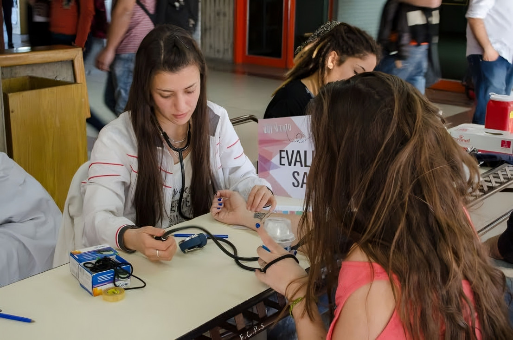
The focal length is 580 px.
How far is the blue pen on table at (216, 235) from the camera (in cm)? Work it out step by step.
Edge pixels: (173, 235), (228, 236)
Actual span ≈ 15.5 cm
Span in the image = √((228 − 173)² + (236 − 235)²) = 55 px
Depth = focal length × actual span / span in the image = 580 × 15.5 / 55 = 163.5 cm
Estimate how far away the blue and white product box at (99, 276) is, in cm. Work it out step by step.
Edge pixels: (70, 270), (132, 270)
Actual span ≈ 14.2 cm
Span in the image = 132 − 70 = 62 px
Depth = focal length × actual span / span in the image = 580 × 14.2 / 62 = 132.8 cm
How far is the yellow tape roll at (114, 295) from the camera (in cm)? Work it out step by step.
Edge pixels: (101, 295), (124, 293)
Actual span ≈ 5.1 cm
Span in the image = √((124 − 101)² + (295 − 293)²) = 23 px
Depth = focal length × actual span / span in the image = 580 × 5.1 / 23 = 128.6 cm
